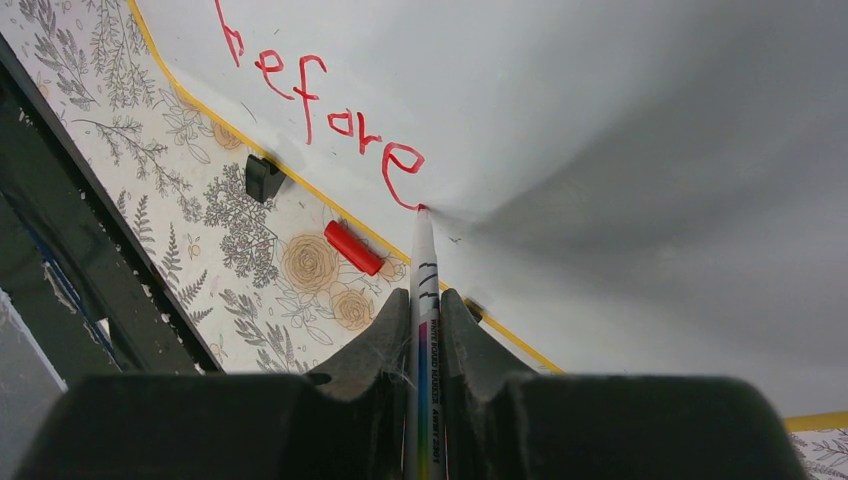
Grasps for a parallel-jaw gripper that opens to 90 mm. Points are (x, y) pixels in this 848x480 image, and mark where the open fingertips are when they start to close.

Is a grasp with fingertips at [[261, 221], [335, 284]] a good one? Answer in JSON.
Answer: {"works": false, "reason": "misses"}

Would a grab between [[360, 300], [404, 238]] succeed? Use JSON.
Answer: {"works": false, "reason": "slips"}

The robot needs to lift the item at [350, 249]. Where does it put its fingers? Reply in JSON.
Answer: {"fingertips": [[339, 269], [371, 227]]}

